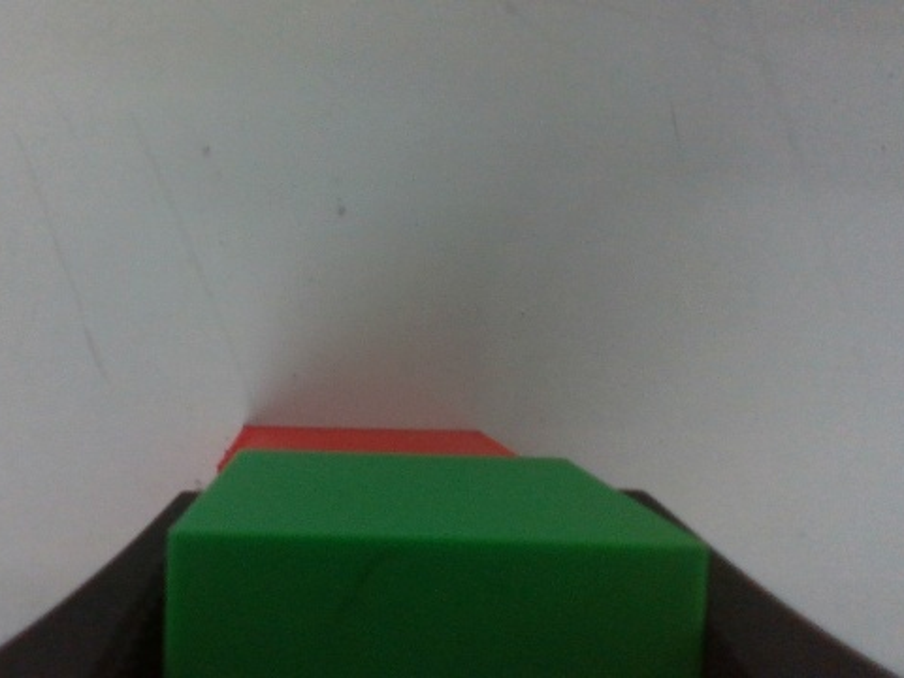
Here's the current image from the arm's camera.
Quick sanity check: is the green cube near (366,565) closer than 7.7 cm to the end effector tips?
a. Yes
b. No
a

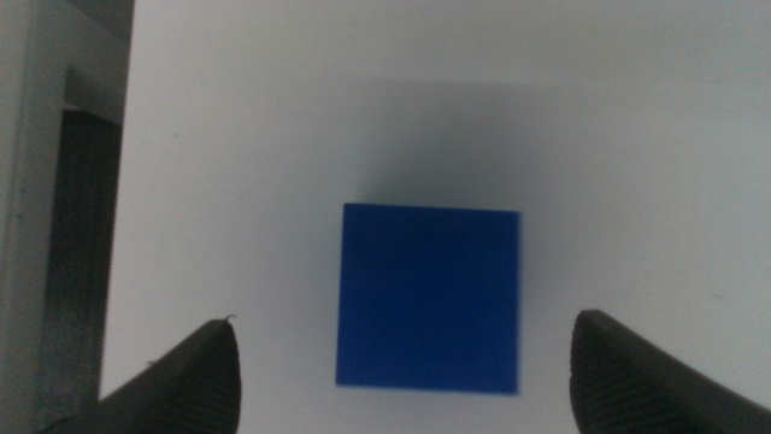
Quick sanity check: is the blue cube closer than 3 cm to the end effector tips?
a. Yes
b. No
b

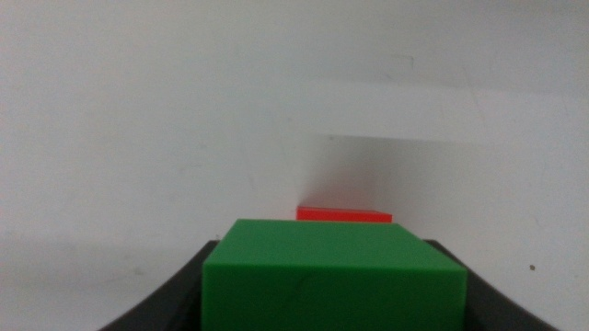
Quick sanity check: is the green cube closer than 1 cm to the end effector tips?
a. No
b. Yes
a

